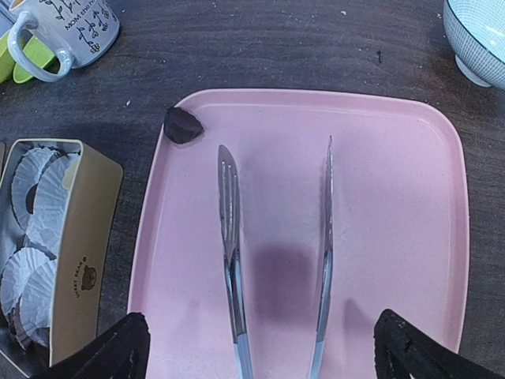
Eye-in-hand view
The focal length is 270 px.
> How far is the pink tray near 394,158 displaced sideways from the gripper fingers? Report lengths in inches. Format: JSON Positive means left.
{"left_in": -3.7}
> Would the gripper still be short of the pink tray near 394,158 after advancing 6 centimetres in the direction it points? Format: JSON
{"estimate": true}
